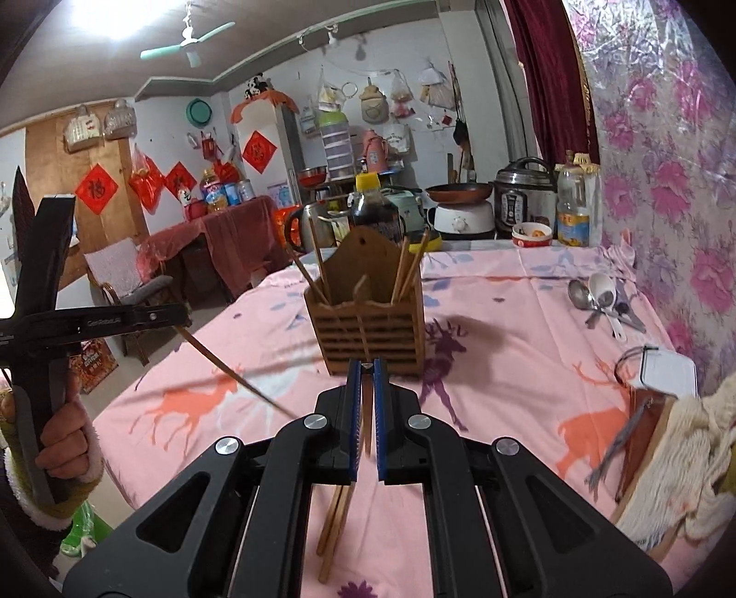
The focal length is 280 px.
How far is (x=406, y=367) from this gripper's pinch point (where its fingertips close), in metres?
0.26

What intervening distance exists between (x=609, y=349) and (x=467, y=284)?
32.8 cm

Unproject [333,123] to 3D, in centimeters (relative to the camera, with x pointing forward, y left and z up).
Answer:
(200.4, 28.4, 140.2)

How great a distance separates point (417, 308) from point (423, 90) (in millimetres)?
2457

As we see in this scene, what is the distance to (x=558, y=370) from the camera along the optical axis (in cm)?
30.3

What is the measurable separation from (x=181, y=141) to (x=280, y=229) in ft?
5.30

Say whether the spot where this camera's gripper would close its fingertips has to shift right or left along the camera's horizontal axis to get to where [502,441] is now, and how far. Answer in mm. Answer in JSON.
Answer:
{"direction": "right", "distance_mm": 38}

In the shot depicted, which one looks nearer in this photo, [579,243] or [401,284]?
[401,284]

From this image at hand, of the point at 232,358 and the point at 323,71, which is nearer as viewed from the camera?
the point at 232,358

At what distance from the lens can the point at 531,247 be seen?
654mm

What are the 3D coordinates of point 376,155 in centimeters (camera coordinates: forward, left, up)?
(206.4, -6.8, 110.3)

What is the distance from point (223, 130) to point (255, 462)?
3582mm

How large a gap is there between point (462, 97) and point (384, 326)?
2286 mm

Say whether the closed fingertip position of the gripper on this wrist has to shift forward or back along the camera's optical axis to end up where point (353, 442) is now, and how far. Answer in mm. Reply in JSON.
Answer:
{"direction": "back", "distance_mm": 54}

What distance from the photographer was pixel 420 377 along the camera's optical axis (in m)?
0.37

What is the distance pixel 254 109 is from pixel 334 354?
2.75 meters

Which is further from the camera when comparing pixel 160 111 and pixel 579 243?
pixel 160 111

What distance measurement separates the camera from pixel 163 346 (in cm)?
167.3

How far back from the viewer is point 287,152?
2.34 m

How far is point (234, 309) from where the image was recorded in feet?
2.30

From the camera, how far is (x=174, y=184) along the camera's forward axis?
2.18 metres

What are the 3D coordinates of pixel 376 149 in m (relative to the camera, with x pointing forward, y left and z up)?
(2.041, -0.068, 1.151)

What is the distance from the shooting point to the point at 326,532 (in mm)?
190

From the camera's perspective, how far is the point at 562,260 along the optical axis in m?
0.57

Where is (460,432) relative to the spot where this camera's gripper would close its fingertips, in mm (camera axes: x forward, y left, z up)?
(141, -99, -113)

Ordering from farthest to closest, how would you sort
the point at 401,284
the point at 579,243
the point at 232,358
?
1. the point at 579,243
2. the point at 232,358
3. the point at 401,284

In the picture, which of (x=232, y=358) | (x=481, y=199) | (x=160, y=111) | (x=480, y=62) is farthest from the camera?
(x=160, y=111)
